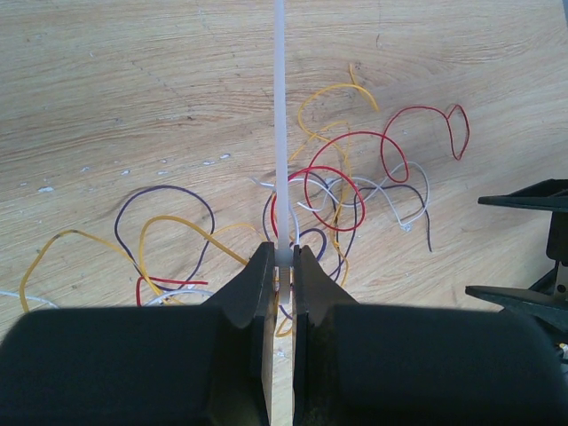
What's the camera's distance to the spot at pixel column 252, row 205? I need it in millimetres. 306 millimetres from the camera.
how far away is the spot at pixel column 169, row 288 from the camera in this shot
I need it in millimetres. The depth is 273 millimetres.
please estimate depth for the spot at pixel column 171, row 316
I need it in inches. 1.3 inches.
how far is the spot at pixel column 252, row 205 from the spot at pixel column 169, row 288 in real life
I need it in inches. My estimate is 3.8 inches.
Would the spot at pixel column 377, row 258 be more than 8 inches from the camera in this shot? yes
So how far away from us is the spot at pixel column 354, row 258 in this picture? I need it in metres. Close to 0.357 metres.
